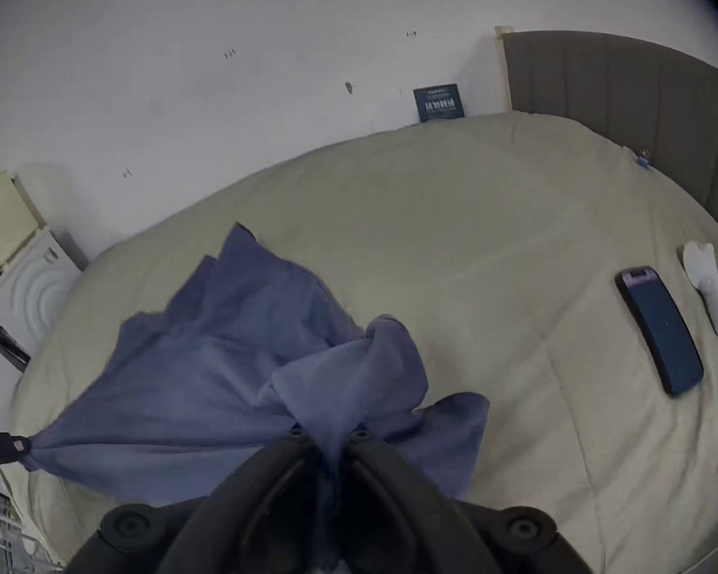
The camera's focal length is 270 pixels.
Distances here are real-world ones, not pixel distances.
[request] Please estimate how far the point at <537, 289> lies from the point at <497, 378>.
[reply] about 0.108 meters
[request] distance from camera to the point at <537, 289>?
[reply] about 0.235 meters
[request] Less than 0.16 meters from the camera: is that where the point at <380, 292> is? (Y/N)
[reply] N
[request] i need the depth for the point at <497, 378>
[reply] about 0.191 meters
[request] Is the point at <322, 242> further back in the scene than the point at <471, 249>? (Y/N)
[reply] Y
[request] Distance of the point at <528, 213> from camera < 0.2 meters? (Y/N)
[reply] N
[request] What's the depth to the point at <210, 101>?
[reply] about 0.703 meters
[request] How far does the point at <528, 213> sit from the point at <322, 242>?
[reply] about 0.290 meters
